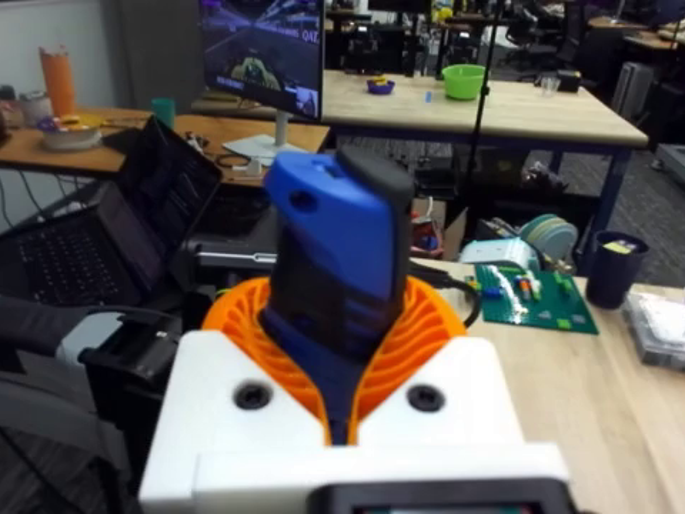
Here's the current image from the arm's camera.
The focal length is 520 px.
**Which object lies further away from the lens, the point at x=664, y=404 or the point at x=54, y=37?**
point at x=54, y=37

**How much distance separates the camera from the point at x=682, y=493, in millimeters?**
537

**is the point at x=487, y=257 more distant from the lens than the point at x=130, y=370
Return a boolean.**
true

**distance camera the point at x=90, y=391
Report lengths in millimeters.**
386

